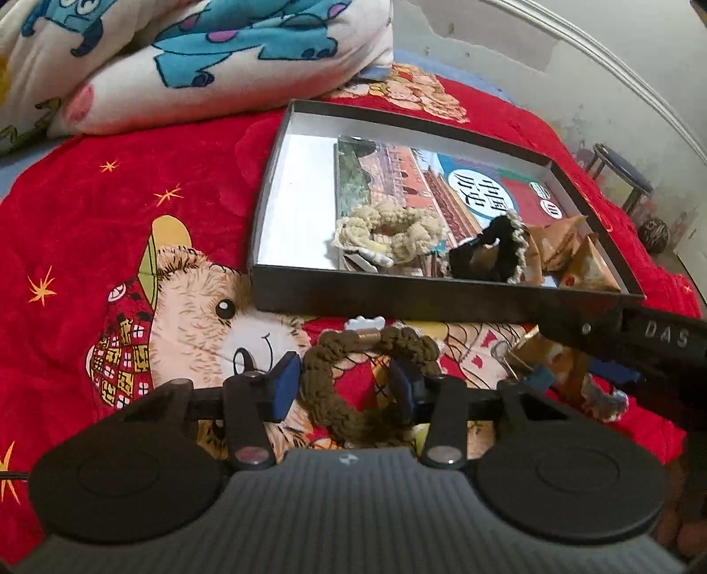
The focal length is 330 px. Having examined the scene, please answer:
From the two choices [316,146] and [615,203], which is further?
[615,203]

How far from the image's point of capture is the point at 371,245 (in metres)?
0.206

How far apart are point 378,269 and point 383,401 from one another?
0.265 feet

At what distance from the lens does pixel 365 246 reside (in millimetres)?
205

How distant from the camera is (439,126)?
1.045 ft

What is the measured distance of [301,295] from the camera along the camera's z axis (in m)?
0.175

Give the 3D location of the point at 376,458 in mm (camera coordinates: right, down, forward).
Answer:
(5, 36, 61)

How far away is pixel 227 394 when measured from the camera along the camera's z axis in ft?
0.289

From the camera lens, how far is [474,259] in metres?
0.212

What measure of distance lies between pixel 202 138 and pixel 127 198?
11.1 cm

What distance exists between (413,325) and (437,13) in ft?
3.760

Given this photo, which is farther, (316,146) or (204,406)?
(316,146)

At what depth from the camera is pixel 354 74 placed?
1.352ft

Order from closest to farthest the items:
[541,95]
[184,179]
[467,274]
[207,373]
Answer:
1. [207,373]
2. [467,274]
3. [184,179]
4. [541,95]

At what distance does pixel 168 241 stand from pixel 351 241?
0.416 ft

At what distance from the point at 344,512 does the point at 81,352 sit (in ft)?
0.577

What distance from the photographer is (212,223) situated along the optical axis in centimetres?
22.0

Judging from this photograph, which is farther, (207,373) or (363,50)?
(363,50)

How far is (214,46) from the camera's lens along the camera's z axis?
0.263m

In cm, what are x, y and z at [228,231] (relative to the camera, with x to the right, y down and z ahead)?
(-8.5, -3.5, 21.9)

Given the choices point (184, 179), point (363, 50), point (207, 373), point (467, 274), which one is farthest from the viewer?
point (363, 50)

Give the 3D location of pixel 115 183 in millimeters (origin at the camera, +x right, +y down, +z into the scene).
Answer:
(-203, -85, 224)

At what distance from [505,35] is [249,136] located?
3.740 ft
